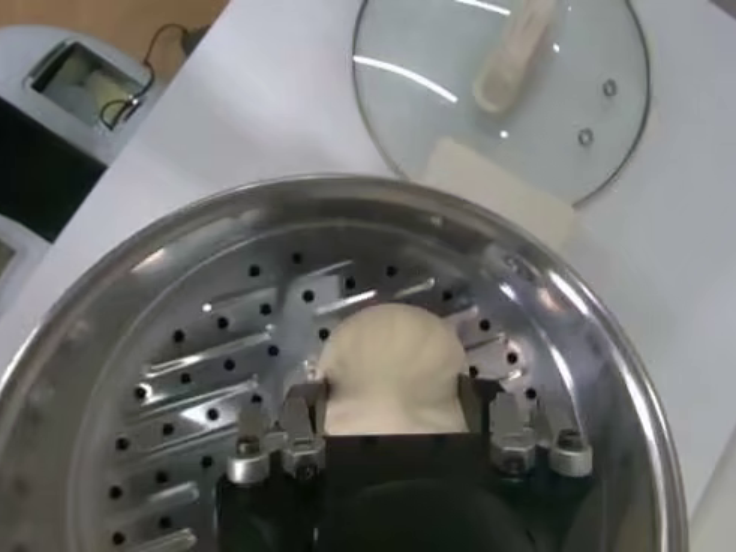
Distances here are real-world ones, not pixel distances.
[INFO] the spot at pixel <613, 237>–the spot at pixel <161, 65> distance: 111.8 centimetres.
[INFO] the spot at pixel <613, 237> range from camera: 45.3 centimetres.
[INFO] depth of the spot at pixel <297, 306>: 28.0 centimetres.
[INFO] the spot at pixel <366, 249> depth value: 28.3 centimetres.
